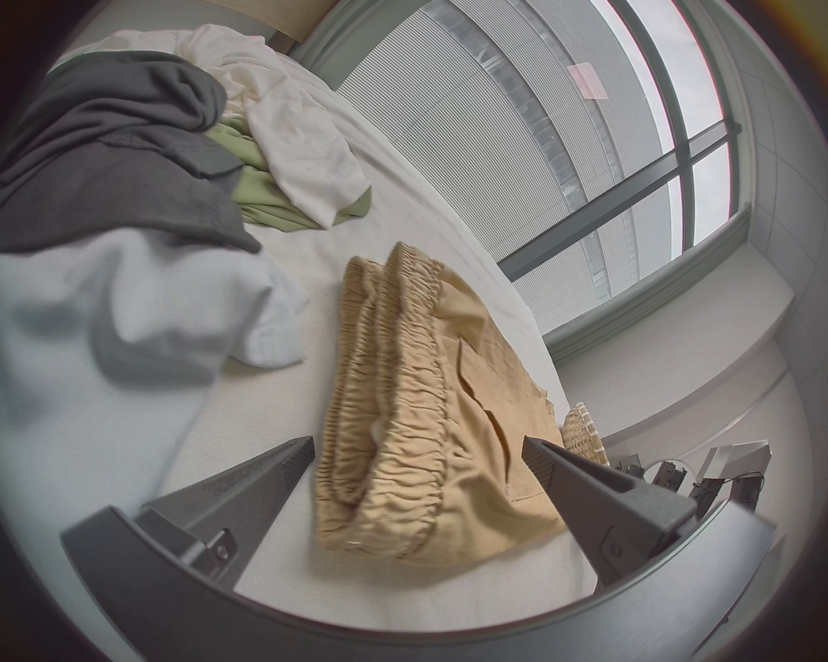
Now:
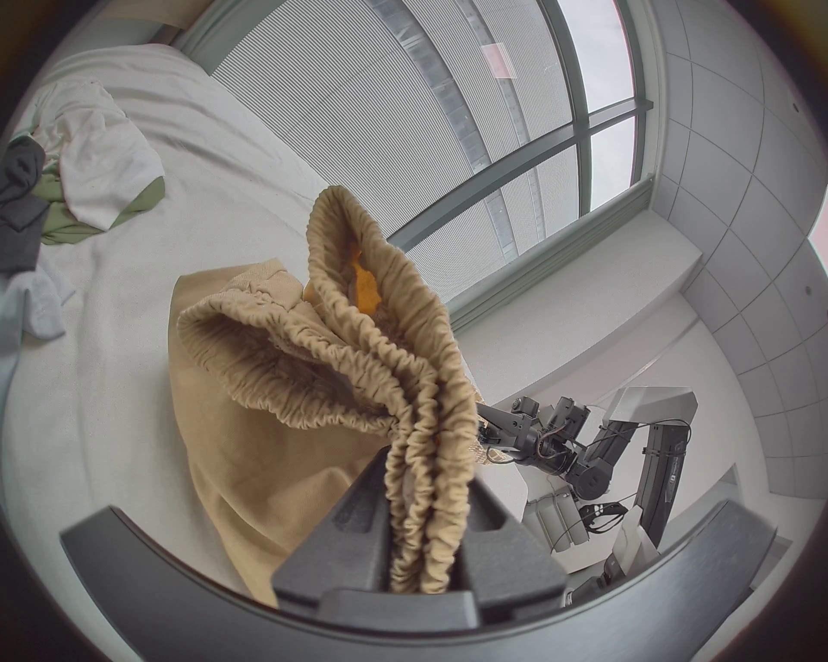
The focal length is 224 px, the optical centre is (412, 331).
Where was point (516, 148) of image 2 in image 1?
[612, 182]
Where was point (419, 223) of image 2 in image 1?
[519, 257]
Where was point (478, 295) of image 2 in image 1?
[568, 334]
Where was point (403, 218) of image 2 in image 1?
[504, 251]
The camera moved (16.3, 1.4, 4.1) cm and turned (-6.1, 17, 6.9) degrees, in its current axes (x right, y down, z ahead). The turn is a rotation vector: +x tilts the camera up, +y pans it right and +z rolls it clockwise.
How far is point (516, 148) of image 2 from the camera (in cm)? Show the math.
Match in image 1: (612, 182)
Lens distortion: too large to triangulate
Depth by eye ≈ 109.9 cm
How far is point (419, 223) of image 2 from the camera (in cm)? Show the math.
Match in image 1: (519, 257)
Lens distortion: too large to triangulate
Depth by eye ≈ 129.7 cm
